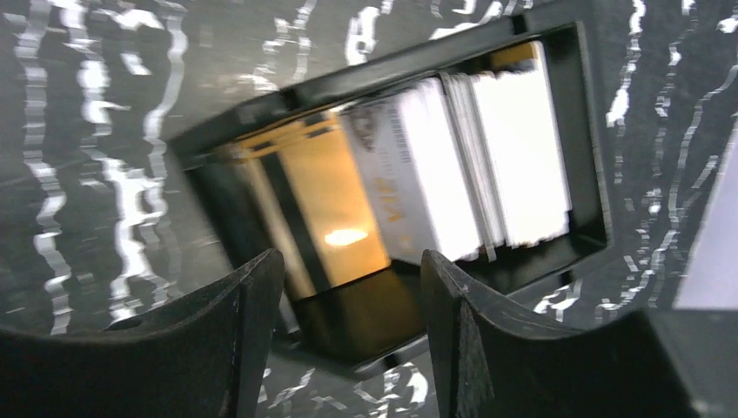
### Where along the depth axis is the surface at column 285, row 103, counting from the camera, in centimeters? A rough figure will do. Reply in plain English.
The estimated depth of the surface at column 285, row 103 from the camera is 13 cm.

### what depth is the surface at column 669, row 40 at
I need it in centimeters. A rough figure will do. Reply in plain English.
The estimated depth of the surface at column 669, row 40 from the camera is 25 cm.

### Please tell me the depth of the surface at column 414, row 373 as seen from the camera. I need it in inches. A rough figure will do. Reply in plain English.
The z-distance from the camera to the surface at column 414, row 373 is 10 in.

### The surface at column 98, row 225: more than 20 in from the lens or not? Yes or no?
No

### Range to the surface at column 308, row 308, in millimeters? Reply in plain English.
The surface at column 308, row 308 is at a depth of 199 mm.

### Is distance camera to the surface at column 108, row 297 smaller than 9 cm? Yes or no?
No

